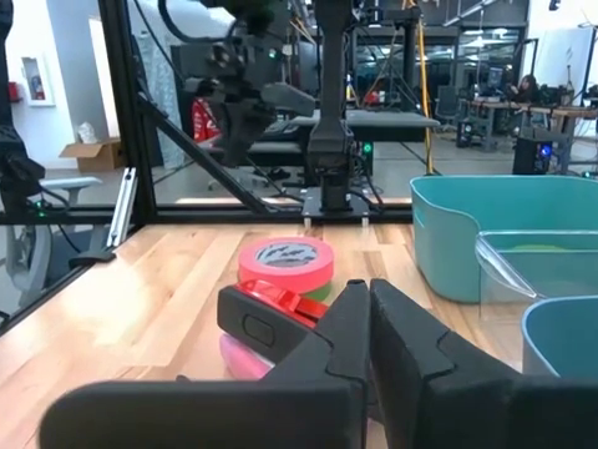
measured fingertip distance to the pink tape roll near (287,261) (m) = 0.389
